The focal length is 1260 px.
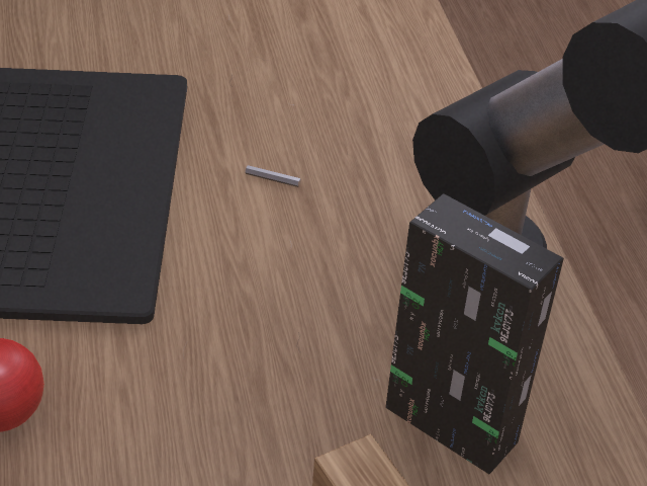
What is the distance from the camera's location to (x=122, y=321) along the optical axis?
3.156 ft

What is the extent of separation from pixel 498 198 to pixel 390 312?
0.469ft

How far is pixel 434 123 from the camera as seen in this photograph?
911 mm

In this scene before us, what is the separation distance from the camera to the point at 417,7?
4.309ft

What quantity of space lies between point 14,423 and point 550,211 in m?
1.608

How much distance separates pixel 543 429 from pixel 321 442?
0.161 meters

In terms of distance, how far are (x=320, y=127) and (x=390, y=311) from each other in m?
0.238

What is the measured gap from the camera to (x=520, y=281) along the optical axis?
0.758 m

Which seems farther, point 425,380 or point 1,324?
point 1,324

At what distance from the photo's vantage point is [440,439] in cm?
89.5

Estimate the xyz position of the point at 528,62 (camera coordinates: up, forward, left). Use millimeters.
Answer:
(383, 2679, -434)

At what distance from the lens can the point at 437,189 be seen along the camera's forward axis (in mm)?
942

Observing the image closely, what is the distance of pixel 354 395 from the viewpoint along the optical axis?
92.6cm

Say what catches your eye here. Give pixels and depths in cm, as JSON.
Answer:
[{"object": "laptop", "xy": [14, 182], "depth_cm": 106.1}, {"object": "box", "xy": [469, 330], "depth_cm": 81.1}]

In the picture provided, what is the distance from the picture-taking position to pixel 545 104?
0.836 meters

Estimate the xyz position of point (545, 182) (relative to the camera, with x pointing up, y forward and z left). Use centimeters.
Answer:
(11.4, 239.0, -42.0)
